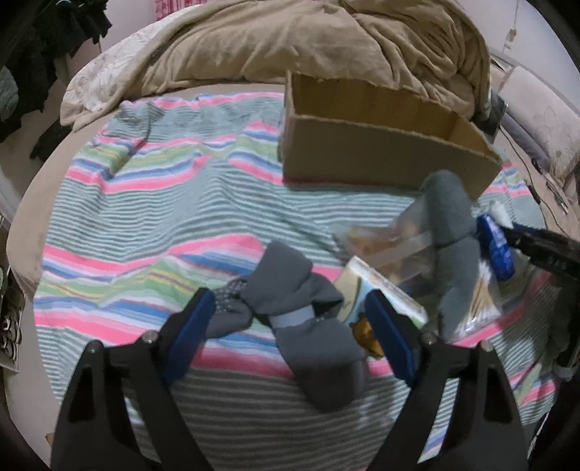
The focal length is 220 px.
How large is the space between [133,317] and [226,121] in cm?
26.3

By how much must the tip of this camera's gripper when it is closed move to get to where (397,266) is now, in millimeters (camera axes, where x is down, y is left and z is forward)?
(-13, -75, 7)

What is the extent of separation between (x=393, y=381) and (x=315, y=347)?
84 millimetres

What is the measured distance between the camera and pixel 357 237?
0.502 ft

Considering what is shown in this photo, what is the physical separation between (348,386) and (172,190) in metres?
0.215

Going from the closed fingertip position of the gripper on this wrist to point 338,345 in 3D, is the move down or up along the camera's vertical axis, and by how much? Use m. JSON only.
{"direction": "down", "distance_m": 0.022}

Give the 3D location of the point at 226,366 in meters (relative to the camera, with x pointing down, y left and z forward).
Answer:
(0.064, 0.030, 0.091)

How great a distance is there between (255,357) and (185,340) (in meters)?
0.041

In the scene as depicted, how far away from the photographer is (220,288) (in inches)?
4.65

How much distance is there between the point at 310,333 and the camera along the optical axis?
10.8 cm

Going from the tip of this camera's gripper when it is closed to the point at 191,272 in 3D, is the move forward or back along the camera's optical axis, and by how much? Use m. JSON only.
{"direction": "back", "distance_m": 0.019}

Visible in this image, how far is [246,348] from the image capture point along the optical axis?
0.335ft

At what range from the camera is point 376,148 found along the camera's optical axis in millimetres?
158

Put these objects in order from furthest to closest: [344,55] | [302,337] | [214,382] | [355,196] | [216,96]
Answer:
[344,55]
[216,96]
[355,196]
[302,337]
[214,382]

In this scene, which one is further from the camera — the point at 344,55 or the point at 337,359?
the point at 344,55

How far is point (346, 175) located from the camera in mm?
189

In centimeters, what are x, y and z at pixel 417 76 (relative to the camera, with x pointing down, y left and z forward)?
(-38.7, -31.8, 37.0)

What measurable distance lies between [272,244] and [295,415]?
0.096 m

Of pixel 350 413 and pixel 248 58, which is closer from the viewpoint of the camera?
pixel 350 413

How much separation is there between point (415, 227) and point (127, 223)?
0.815ft

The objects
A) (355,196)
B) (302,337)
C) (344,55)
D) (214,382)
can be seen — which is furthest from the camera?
(344,55)

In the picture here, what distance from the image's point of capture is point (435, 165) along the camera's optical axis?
0.167m

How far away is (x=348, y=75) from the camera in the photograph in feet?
1.225

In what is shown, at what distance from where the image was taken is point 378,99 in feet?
0.736

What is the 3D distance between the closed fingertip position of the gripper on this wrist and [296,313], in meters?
0.019

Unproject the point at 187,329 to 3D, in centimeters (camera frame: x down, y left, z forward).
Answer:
(3.8, 4.0, 7.7)

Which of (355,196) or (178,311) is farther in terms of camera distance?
(355,196)
